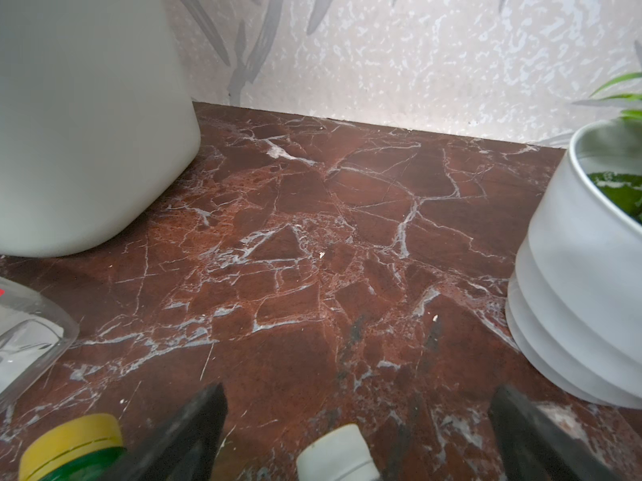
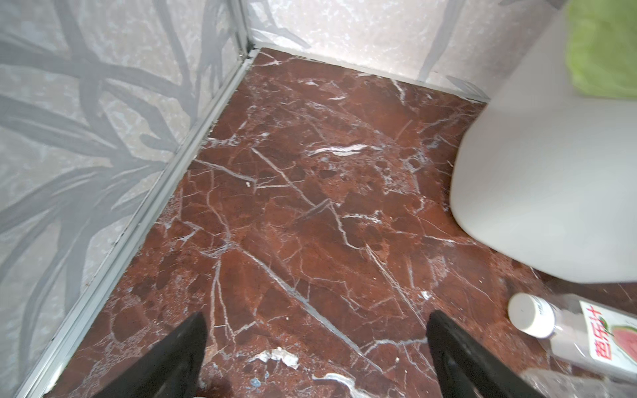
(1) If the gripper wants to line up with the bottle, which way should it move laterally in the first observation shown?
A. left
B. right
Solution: A
